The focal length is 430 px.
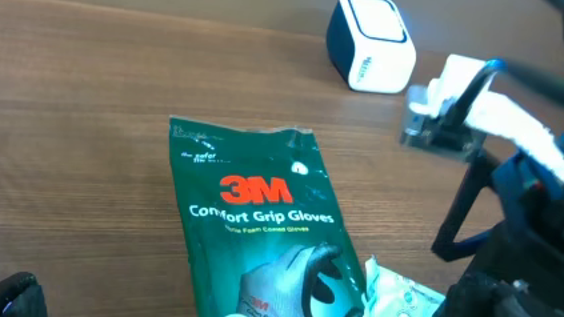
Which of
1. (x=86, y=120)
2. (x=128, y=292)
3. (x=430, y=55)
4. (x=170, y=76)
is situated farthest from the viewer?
(x=430, y=55)

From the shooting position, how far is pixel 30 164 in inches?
12.58

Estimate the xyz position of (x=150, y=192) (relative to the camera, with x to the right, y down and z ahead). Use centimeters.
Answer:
(-10.3, 2.6, 33.3)

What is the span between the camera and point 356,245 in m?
0.35

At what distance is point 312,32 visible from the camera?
0.66 m

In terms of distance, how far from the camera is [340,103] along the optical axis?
0.52 m

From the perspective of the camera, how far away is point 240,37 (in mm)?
586

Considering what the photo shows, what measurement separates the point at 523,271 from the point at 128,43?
45.5cm

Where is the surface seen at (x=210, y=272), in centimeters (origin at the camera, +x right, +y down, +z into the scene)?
(-4.5, 7.0, 26.6)

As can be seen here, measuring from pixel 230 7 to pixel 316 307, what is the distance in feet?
1.50

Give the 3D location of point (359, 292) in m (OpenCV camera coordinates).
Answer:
(0.051, 0.089, 0.297)

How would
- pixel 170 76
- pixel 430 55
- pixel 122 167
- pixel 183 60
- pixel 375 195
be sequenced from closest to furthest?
pixel 122 167, pixel 375 195, pixel 170 76, pixel 183 60, pixel 430 55

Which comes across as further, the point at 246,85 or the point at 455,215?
the point at 246,85

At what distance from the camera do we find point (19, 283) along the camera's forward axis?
0.09 meters

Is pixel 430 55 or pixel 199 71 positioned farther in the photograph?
pixel 430 55

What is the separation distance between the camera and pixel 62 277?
10.24 inches

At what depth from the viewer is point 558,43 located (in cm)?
79.2

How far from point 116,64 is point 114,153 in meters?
0.15

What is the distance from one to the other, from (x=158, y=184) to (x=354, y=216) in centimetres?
16.7

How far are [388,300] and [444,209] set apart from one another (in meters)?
0.17

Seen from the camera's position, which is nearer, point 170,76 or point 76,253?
point 76,253

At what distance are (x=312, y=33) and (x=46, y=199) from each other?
474mm

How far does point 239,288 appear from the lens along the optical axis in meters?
0.26
